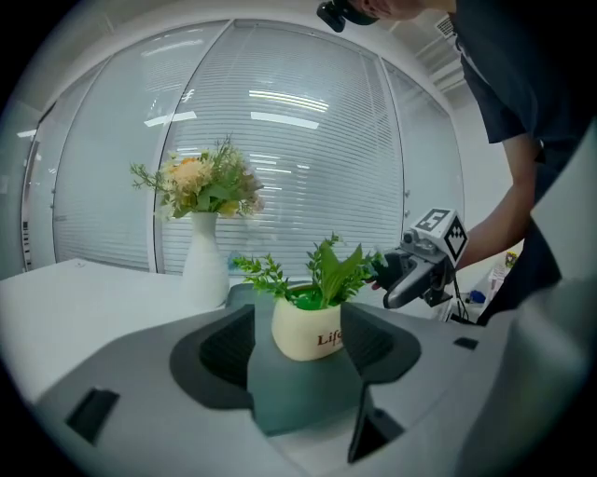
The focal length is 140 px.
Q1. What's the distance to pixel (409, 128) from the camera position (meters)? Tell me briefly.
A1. Seen from the camera, pixel (409, 128) lies at a depth of 0.497 m.

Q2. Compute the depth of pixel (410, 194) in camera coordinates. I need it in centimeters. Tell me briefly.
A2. Pixel (410, 194) lies at roughly 53.3 cm from the camera.

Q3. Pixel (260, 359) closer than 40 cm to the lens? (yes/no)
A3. yes

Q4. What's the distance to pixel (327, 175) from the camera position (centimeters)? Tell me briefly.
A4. Pixel (327, 175) appears at a camera distance of 47.7 cm.

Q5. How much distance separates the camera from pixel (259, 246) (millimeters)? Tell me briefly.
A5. The range from the camera to pixel (259, 246) is 452 mm.

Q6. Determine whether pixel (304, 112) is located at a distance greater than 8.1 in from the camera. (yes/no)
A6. yes

